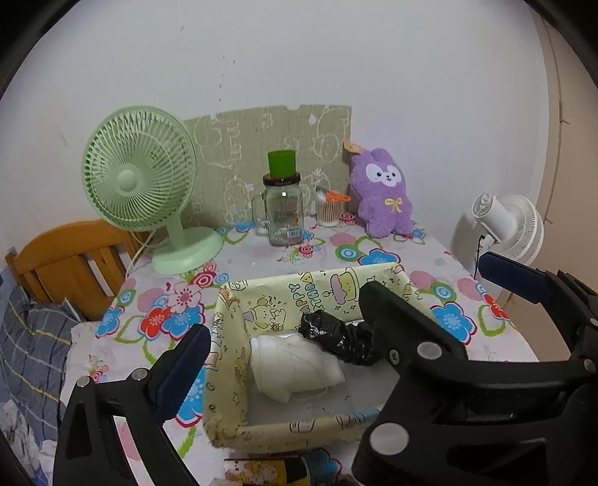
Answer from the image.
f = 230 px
How far would I have to move to get from the point at x=455, y=314 to the point at x=400, y=230 in a straight line (millimeters)? No need to be exact. Leave out the unit.
Answer: 242
How far off is the point at x=417, y=227 from whoever took this picture (millimeters)? No need to be exact. Leave out the unit.
Answer: 522
Tell me the distance from the camera to the point at x=455, y=314. Measure in millimeters. No need to be exact. Leave out the unit.
Answer: 294
